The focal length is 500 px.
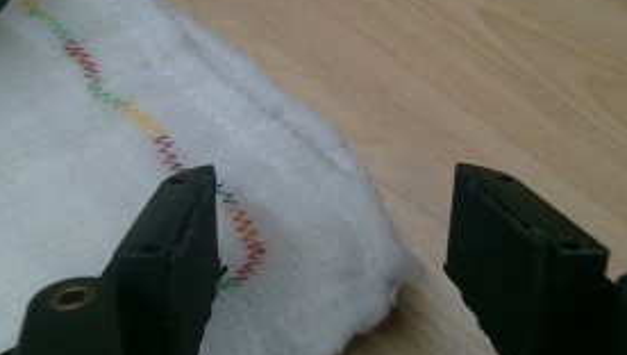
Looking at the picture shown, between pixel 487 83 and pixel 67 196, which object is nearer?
pixel 67 196

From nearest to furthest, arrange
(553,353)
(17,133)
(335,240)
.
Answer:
(553,353) → (335,240) → (17,133)

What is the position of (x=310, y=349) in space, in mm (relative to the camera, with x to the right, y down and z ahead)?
(-1, 32, 92)

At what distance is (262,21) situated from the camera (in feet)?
0.51

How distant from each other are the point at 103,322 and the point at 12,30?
113mm

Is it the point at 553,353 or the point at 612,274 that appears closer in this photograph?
the point at 553,353

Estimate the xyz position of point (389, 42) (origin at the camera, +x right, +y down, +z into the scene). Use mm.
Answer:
(24, -42, 155)

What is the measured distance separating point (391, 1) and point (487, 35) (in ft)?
0.11

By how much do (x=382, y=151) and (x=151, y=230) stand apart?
81mm

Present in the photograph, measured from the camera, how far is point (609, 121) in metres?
0.15

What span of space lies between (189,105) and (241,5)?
46mm

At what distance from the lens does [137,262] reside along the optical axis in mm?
63

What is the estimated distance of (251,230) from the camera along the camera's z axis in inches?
3.87

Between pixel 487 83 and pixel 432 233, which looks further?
pixel 487 83

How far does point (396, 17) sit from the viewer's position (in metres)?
0.16

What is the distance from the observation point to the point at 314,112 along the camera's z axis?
5.46 inches

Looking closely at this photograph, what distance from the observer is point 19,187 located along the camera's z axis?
118 mm

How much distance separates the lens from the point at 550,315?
0.07 meters

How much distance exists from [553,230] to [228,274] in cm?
5.6

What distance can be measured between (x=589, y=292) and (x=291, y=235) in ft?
0.17

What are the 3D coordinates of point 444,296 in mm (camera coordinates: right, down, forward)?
(32, 29, 122)

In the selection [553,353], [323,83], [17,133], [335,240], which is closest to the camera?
[553,353]

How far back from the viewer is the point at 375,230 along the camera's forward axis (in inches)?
3.99
